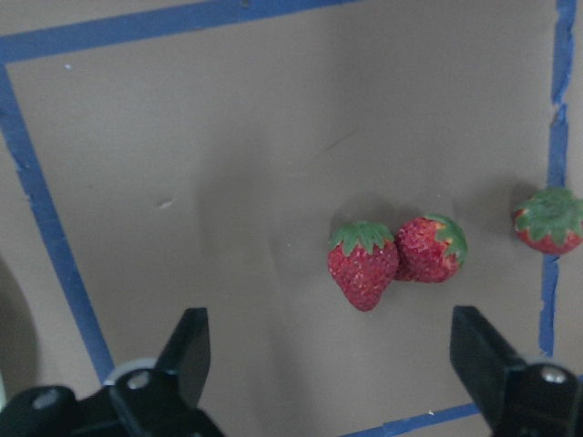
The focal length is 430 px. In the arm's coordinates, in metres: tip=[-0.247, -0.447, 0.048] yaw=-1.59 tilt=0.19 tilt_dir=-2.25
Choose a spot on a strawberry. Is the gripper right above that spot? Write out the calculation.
Strawberry: at (363, 257)
Where the gripper would land: (308, 262)
Error right in the picture ~ 0.020 m
Error up in the picture ~ 0.013 m
Picture right, in the arm's axes = (cos(yaw), sin(yaw)) = (cos(-1.59), sin(-1.59)) = (-0.019, -1.000)
Picture up, in the arm's axes = (-sin(yaw), cos(yaw)) = (1.000, -0.019)
Move = error right * picture right + error up * picture up = 0.020 * (-0.019, -1.000) + 0.013 * (1.000, -0.019) = (0.013, -0.020) m
New position = tip + move = (-0.247, -0.447) + (0.013, -0.020) = (-0.234, -0.467) m
Distance to move = sqrt(0.013**2 + (-0.020)**2) = 0.024 m
Lined up (within 0.02 m)? 0.024 >= 0.02, so no
